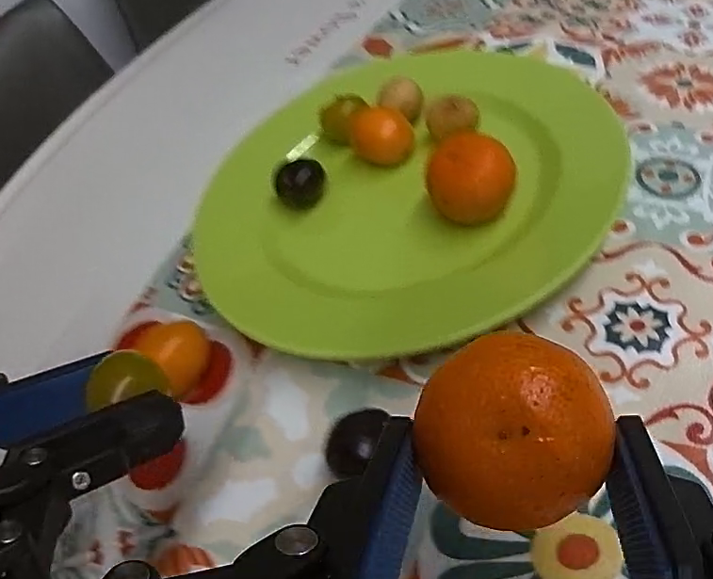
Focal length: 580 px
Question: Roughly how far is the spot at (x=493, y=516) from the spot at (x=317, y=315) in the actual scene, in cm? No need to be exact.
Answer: About 14 centimeters

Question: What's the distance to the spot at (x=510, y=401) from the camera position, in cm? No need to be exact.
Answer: About 10 centimeters

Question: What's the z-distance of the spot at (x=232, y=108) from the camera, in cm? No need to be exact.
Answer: About 42 centimeters

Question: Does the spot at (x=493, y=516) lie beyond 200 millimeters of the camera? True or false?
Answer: False

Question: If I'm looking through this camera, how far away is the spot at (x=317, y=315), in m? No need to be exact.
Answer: About 0.23 meters

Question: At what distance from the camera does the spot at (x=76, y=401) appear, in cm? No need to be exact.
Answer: About 17 centimeters

